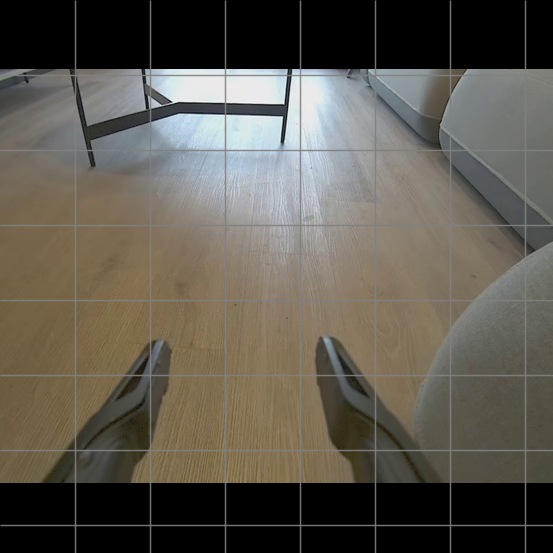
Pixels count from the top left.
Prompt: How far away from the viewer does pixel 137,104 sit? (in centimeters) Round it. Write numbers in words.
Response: one hundred sixty-nine centimetres

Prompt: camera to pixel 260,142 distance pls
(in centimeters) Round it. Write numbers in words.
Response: one hundred thirty-five centimetres

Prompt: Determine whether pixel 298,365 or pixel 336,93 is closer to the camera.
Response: pixel 298,365

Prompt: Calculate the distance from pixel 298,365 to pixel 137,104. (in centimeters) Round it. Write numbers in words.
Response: one hundred sixty-four centimetres

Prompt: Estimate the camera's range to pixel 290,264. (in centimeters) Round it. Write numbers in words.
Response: seventy-seven centimetres

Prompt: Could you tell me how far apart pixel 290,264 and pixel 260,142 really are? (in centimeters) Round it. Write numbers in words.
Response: seventy-four centimetres

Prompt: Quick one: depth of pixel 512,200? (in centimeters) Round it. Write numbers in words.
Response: ninety centimetres

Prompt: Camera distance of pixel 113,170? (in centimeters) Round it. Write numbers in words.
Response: one hundred nine centimetres

